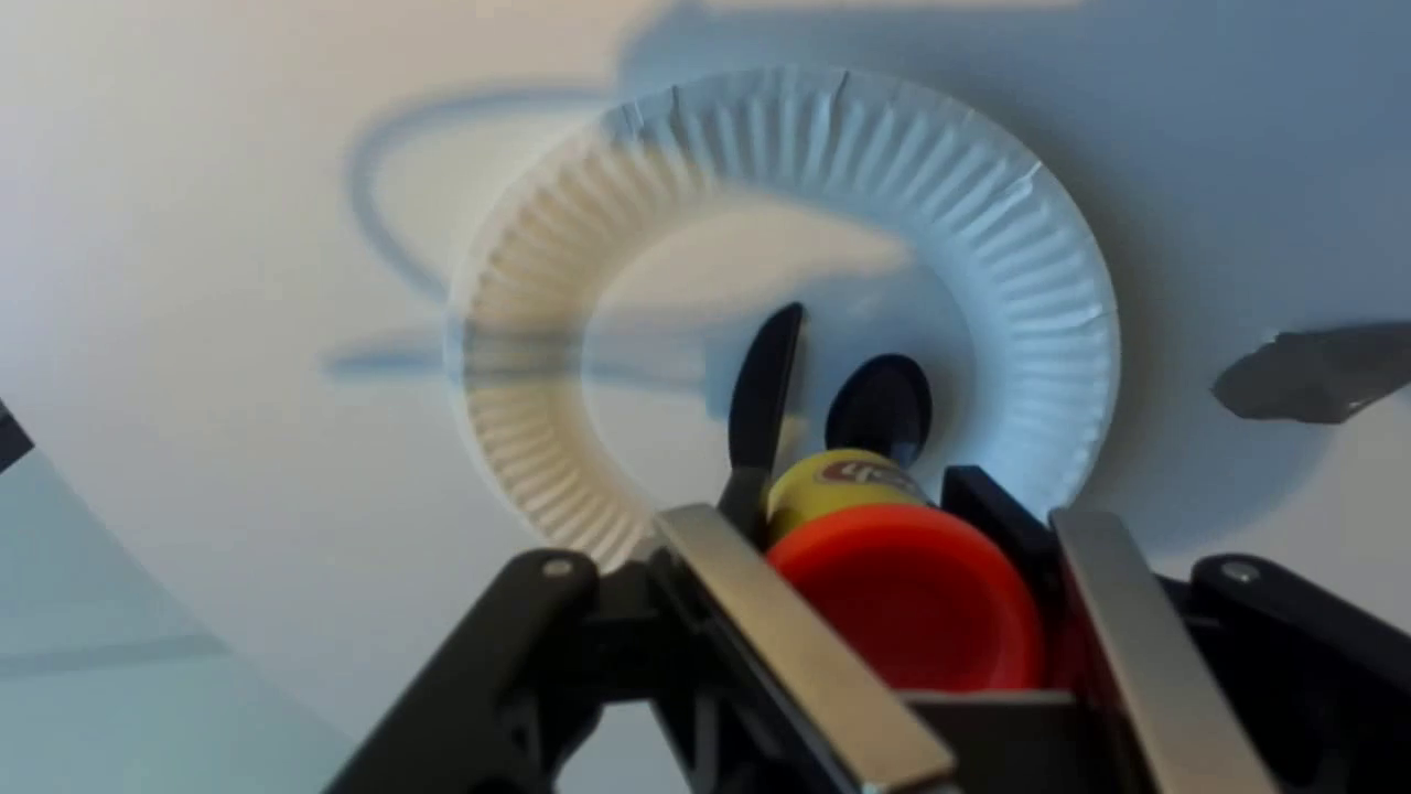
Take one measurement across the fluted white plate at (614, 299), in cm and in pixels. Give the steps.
Actual span ≈ 20.9 cm
Edges: (448, 345), (1105, 267)
Span in the image = √((1105 - 448)² + (345 - 267)²) = 662 px
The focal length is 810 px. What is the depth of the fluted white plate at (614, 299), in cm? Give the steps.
Distance from the camera = focal length · actual span / span in the image = 810 · 20.9 / 662 = 25.6 cm
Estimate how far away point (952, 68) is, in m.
0.223
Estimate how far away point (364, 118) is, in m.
0.250
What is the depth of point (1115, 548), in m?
0.125
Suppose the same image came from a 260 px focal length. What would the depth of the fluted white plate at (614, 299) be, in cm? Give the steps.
Distance from the camera = focal length · actual span / span in the image = 260 · 20.9 / 662 = 8.2 cm
